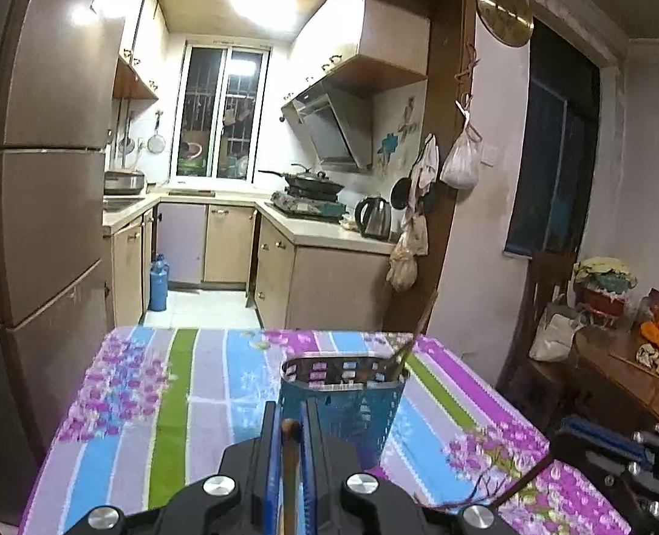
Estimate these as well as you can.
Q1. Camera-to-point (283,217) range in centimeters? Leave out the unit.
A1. 215.3

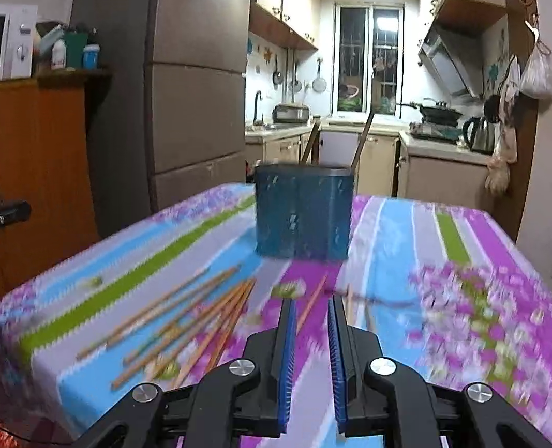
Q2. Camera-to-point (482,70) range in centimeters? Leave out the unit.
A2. 170.6

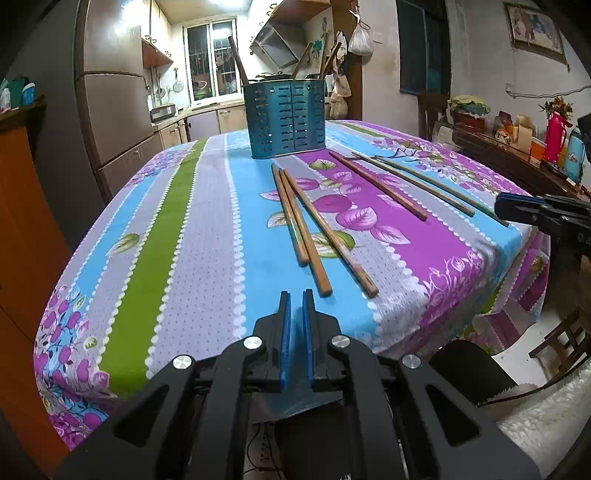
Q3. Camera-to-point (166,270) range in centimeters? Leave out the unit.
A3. 16.9

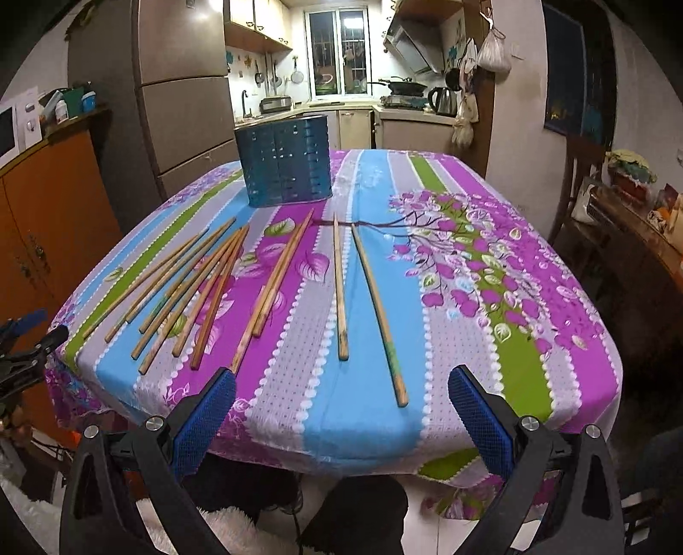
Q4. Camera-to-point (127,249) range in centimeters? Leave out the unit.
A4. 37.2

